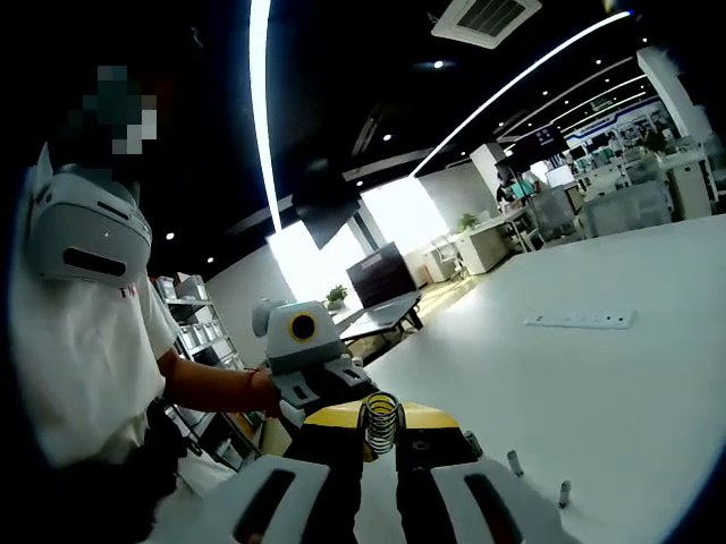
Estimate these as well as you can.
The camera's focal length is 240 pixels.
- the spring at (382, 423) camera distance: 9.8 centimetres
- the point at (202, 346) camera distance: 195.2 centimetres
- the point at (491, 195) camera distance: 521.2 centimetres
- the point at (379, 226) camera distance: 461.7 centimetres
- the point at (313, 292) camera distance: 417.2 centimetres
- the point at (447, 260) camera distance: 437.4 centimetres
